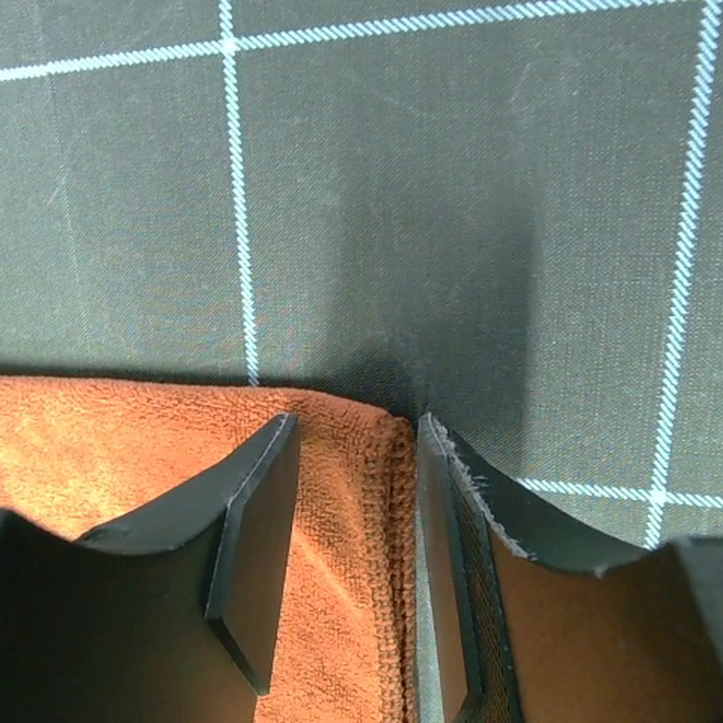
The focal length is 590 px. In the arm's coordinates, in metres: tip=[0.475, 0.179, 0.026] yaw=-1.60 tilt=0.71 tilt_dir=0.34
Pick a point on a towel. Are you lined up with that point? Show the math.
Towel: at (71, 452)
Spot straight below the gripper: (355, 432)
Offset right in the picture ≈ -0.093 m
Offset up in the picture ≈ -0.017 m
Picture right, in the arm's axes = (cos(yaw), sin(yaw)) = (cos(-1.60), sin(-1.60)) = (-0.029, -1.000)
Picture up, in the arm's axes = (-sin(yaw), cos(yaw)) = (1.000, -0.029)
Move = offset right × picture right + offset up × picture up = -0.093 × (-0.029, -1.000) + (-0.017) × (1.000, -0.029) = (-0.014, 0.093) m
New position = tip + move = (0.475, 0.179) + (-0.014, 0.093) = (0.461, 0.272) m
Distance to move = √((-0.014)² + 0.093²) = 0.094 m
Lined up (within 0.02 m)? 0.094 ≥ 0.02, so no
